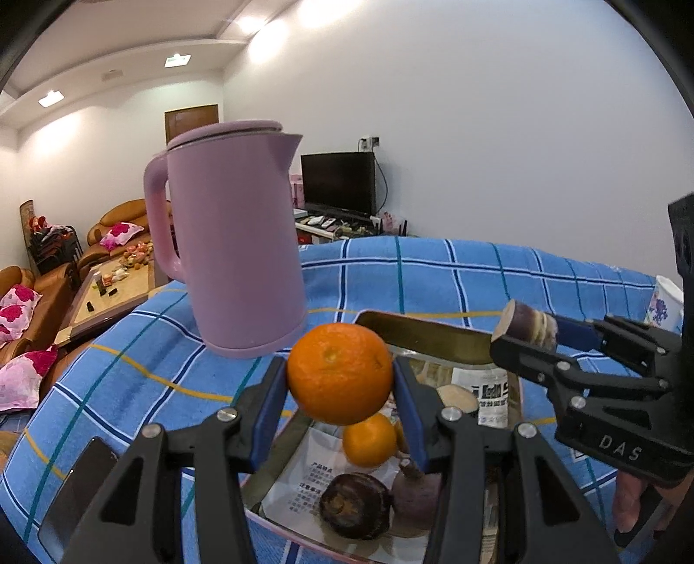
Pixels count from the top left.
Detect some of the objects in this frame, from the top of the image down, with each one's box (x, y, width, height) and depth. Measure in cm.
brown wooden door: [165, 105, 54, 39], 276.4 cm
pink electric kettle: [144, 121, 163, 237], 19.5 cm
black flat-screen television: [301, 152, 75, 63], 174.3 cm
pink floral pillow: [100, 223, 44, 28], 224.1 cm

